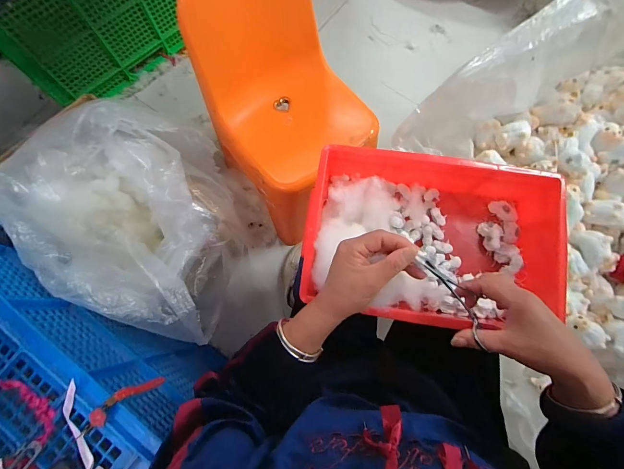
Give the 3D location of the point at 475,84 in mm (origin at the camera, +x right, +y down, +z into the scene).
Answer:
(363, -331, 689)

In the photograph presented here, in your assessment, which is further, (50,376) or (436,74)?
(436,74)

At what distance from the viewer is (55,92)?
987mm

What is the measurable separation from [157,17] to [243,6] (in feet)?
2.025

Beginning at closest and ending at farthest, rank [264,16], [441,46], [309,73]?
[264,16]
[309,73]
[441,46]

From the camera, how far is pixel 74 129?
658mm

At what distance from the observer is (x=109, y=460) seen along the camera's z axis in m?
0.397

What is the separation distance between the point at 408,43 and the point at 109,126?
1099mm

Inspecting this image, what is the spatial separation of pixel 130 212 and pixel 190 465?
629mm

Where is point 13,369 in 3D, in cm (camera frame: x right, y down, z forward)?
(-40.8, 18.5, 42.6)

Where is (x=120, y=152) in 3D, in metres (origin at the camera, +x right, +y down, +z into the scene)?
(-0.445, -0.191, 0.723)

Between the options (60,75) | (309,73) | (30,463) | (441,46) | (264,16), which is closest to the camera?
(30,463)

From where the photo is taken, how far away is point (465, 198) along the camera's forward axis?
545 mm

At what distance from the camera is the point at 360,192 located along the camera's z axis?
0.479m

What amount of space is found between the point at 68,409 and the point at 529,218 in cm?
72.7

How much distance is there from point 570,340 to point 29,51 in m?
1.337

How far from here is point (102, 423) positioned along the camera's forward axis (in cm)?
39.9

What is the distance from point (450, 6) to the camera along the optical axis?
4.086 ft

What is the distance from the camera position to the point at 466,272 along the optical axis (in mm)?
514

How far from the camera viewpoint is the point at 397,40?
1.223 meters

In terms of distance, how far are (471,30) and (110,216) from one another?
141.7 centimetres

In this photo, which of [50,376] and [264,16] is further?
[264,16]

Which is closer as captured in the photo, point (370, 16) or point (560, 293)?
point (560, 293)
